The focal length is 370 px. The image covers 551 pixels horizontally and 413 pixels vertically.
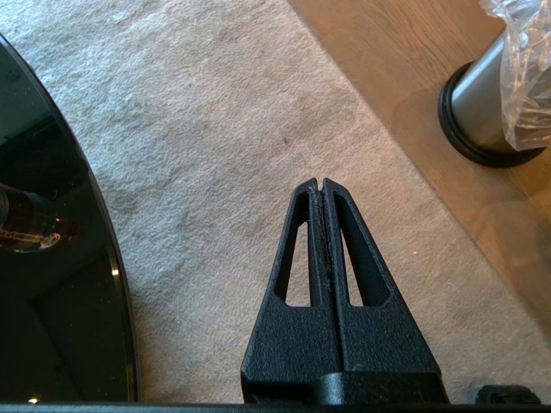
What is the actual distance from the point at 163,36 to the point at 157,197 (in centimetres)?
35.9

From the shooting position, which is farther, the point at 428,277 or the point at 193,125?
the point at 193,125

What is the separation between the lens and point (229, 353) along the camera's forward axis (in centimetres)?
67.1

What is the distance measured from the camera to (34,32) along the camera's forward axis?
839 mm

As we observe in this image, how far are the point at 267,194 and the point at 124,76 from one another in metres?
0.400

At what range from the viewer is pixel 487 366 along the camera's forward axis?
64.8cm

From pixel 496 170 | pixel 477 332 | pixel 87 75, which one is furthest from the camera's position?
pixel 87 75

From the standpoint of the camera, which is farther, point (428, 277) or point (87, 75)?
point (87, 75)

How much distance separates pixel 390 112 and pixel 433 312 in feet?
1.323

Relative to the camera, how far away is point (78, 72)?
81.1cm

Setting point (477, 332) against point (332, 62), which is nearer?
point (477, 332)

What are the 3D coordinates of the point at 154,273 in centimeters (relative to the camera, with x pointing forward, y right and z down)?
(70.8, -22.7, 12.8)

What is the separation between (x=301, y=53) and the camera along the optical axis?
2.628 feet

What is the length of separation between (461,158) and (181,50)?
0.624m

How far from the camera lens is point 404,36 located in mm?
810

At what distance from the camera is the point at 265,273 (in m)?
0.701

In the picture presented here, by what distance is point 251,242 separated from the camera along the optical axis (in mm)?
713

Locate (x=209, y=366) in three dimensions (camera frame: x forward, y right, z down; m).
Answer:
(0.667, -0.118, 0.288)

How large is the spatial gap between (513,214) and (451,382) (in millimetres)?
338

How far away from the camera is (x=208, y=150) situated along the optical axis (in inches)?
29.82

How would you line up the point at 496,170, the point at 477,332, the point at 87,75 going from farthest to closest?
the point at 87,75 → the point at 496,170 → the point at 477,332

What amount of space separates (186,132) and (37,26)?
0.427 m

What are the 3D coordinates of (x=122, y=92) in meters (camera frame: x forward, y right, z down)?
(0.795, -0.319, -0.238)
